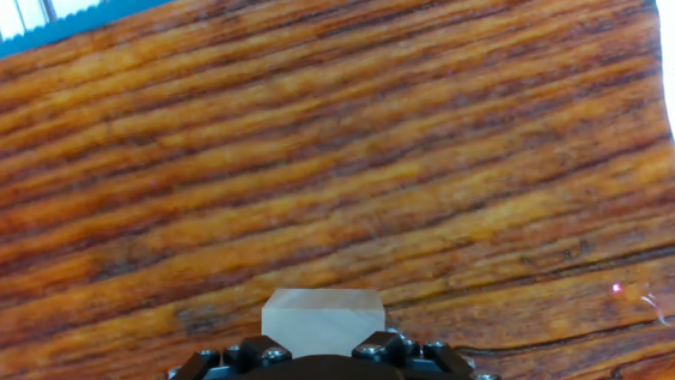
I'd like the distance from the camera to the spot at pixel column 596, row 345. Round it. Say it as you would aloud.
=> Thirty-five centimetres
Camera distance of the spot at pixel column 444, row 300? Round it. Say it as you would aloud.
=> Thirty-five centimetres
What's the distance to the spot at pixel column 333, row 229 from the camera position? Round it. Say it as you would aloud.
=> Thirty-five centimetres
What's the depth of the spot at pixel column 255, row 115 in this frame? Round it. Say it as you would aloud.
=> Thirty-five centimetres
Estimate depth: the spot at pixel column 200, row 203. Round it. Say it as you would aloud.
=> Thirty-five centimetres
How far away from the viewer does the spot at pixel column 658, row 323 sit? Round it. Say it as you would aloud.
=> Thirty-five centimetres
Looking at this photo, what's the depth of the spot at pixel column 479, row 97? Round it. Say it as you would aloud.
=> Thirty-five centimetres
